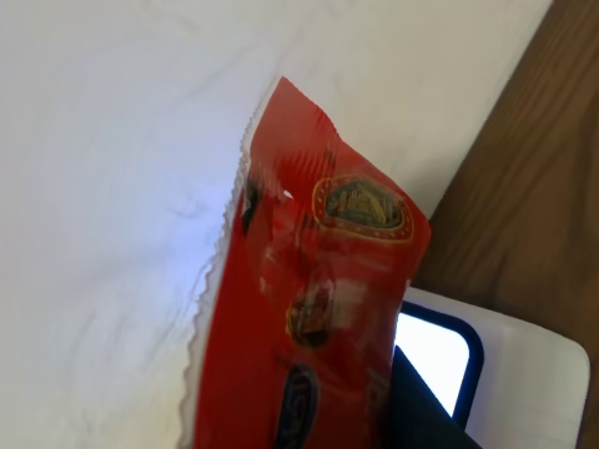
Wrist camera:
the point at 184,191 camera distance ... 21 centimetres
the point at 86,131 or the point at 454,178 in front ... The point at 86,131
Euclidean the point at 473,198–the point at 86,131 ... 23 centimetres
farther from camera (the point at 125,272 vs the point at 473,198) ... The point at 473,198
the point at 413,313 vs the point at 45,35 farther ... The point at 413,313
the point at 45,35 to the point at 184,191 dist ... 8 centimetres
